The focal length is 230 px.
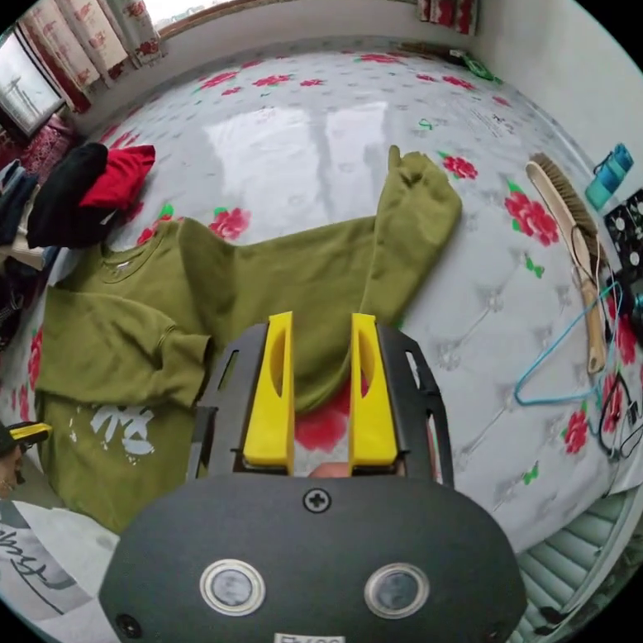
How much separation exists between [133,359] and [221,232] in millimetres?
270

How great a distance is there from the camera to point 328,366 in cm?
29.1

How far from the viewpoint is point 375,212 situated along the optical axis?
36.5cm

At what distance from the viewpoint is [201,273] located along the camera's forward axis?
0.289 m

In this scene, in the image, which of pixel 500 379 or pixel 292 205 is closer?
pixel 500 379

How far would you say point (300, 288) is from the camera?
1.072 ft

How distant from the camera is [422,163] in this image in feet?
1.213

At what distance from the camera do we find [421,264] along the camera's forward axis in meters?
0.307

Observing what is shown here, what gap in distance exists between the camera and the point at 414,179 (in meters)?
0.363

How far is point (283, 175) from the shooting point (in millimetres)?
412

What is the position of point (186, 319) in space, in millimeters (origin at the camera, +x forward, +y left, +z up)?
(320, 209, 3)

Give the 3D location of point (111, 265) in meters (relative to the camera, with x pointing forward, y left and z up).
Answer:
(0.381, 0.474, 0.127)

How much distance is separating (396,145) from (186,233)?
1.519 ft

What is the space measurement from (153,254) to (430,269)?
1.637ft

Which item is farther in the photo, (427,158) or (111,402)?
(427,158)

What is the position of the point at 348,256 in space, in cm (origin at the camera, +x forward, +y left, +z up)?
(33.9, -4.1, 9.7)

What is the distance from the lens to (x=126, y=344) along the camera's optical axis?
0.983 feet

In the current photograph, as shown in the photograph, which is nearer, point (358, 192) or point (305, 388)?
point (305, 388)

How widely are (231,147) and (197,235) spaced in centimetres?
38.0

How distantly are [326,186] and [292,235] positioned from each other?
0.435ft

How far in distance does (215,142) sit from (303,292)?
21.83 inches
